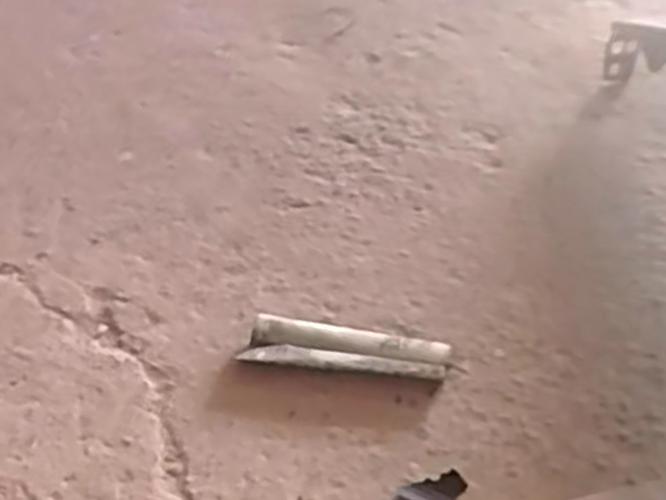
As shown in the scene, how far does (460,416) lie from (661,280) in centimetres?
20.4

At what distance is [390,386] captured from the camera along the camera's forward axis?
0.58 metres

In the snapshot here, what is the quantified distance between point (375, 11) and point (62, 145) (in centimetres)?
41.7

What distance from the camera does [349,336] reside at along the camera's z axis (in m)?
0.61

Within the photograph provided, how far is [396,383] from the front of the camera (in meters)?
0.58

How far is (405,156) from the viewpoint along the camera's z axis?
78.4cm

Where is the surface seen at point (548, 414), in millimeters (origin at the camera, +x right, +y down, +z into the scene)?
(142, 108, 567)

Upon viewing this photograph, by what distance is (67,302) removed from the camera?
642 millimetres

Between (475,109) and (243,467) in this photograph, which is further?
(475,109)

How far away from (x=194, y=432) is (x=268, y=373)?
0.07m

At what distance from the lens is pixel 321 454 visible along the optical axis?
546 millimetres

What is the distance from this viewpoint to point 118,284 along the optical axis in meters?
0.66

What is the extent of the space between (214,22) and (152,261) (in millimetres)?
408

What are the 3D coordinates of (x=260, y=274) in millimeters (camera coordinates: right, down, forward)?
(-56, 19, 667)

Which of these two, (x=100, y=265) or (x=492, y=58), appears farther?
(x=492, y=58)

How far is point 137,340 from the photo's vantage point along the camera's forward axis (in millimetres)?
616

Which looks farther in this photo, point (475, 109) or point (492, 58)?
point (492, 58)

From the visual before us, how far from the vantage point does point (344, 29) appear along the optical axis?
3.074 ft

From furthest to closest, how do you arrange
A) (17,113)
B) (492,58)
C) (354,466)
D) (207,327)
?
(492,58) → (17,113) → (207,327) → (354,466)

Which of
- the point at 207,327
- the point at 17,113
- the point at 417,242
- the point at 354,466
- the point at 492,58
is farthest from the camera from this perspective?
the point at 492,58

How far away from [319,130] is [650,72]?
1.099 ft

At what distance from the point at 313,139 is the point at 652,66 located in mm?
341

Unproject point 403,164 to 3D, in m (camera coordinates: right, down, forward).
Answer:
(0.063, -0.077, 0.775)
